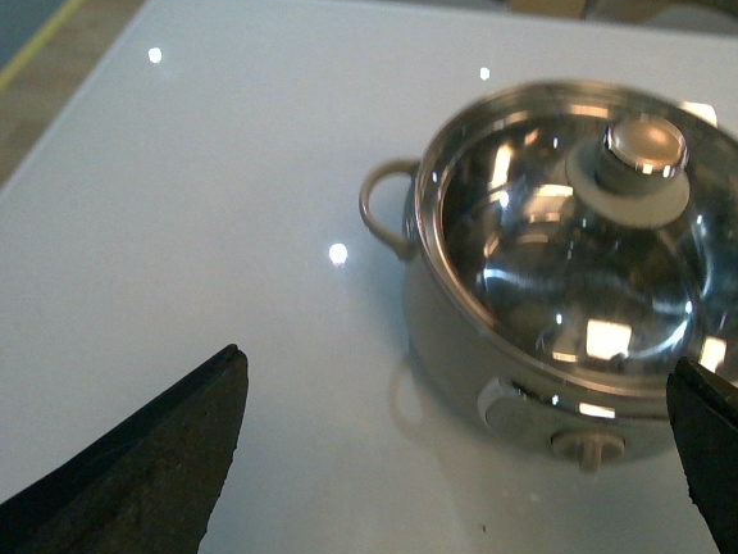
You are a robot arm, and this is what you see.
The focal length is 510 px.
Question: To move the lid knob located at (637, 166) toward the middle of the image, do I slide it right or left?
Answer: Left

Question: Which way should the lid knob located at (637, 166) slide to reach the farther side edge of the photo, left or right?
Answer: Left

